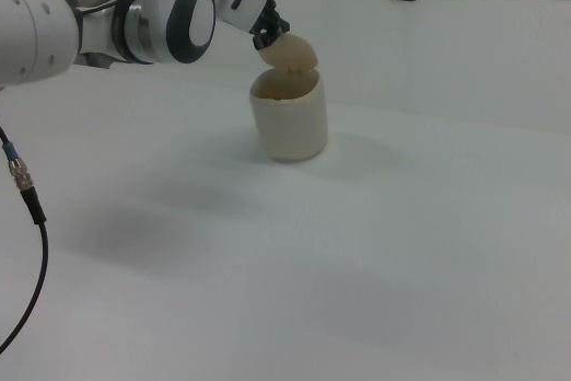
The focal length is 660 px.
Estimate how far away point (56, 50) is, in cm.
71.8
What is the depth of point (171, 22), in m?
0.887
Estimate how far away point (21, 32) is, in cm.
67.8
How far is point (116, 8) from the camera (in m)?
0.935
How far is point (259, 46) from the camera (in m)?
1.100
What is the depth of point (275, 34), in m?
1.124
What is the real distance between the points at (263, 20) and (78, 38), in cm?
40.3
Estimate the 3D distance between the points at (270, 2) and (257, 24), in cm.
7.8
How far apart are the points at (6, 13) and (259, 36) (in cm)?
48.0
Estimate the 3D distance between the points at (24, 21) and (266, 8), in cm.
49.3
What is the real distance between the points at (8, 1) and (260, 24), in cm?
47.4
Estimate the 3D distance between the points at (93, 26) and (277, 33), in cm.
32.7
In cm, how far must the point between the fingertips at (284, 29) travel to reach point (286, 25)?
1.8
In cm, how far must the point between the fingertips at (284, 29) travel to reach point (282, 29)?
2.3
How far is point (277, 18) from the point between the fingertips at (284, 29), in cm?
4.6
